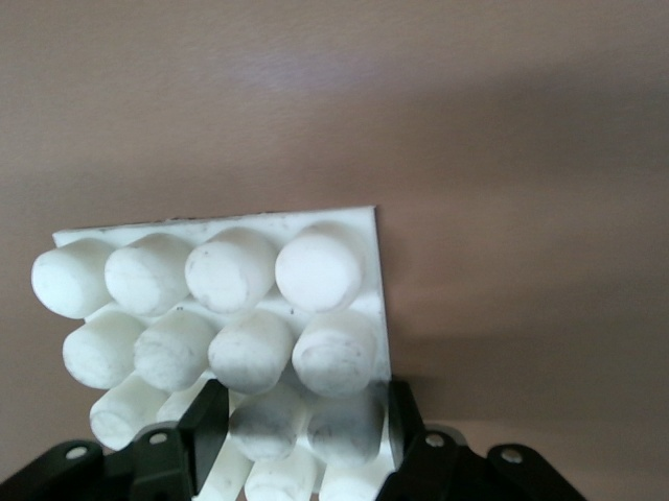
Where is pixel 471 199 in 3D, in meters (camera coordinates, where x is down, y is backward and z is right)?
(-0.016, -0.125, 0.042)

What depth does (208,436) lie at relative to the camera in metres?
0.131

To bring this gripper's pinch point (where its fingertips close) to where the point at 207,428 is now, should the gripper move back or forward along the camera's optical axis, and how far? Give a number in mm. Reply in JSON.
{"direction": "back", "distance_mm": 34}

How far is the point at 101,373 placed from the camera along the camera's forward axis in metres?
0.154

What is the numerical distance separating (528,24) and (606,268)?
0.075 m

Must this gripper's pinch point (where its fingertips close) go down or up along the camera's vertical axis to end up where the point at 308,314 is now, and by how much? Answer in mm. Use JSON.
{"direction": "up", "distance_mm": 37}

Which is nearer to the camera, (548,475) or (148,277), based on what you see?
(548,475)

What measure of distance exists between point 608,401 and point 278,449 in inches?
4.62

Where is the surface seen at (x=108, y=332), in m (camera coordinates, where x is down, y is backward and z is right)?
(0.031, -0.155, -0.089)

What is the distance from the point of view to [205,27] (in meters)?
0.125

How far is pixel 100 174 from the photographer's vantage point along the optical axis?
0.494 ft

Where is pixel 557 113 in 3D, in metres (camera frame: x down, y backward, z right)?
(-0.039, -0.112, 0.062)

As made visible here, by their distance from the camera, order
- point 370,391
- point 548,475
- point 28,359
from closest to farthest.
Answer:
point 548,475
point 370,391
point 28,359

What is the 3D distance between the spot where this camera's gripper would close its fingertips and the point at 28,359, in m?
0.142

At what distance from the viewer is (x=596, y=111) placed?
4.33 inches

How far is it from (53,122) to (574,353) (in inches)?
7.95

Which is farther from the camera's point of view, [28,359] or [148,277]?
[28,359]

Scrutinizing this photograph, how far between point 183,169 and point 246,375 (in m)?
0.076

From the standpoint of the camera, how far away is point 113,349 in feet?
0.507

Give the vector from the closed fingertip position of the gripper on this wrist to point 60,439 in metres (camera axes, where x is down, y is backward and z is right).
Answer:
(0.039, -0.046, -0.135)

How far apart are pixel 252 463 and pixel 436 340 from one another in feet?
0.308

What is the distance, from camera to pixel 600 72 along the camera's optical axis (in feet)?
0.351

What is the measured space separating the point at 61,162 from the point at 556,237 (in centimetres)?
17.7

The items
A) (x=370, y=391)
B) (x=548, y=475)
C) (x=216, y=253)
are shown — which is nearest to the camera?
(x=548, y=475)

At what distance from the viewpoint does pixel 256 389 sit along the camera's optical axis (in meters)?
0.143

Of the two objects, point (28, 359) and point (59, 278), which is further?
point (28, 359)

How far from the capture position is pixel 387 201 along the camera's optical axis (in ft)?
0.429
